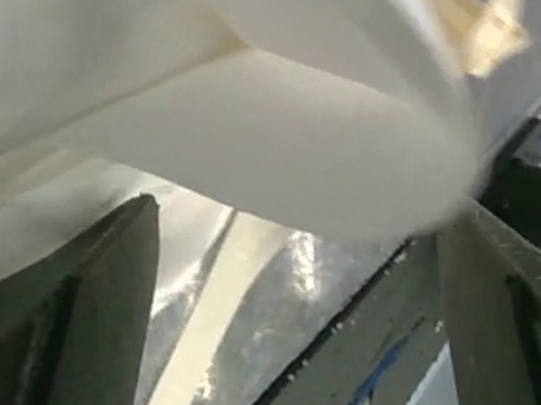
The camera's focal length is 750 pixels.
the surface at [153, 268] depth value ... 14.5 centimeters
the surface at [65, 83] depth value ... 16.3 centimeters
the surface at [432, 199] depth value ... 13.7 centimeters
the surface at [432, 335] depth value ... 50.3 centimeters
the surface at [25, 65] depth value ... 15.7 centimeters
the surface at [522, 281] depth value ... 9.7 centimeters
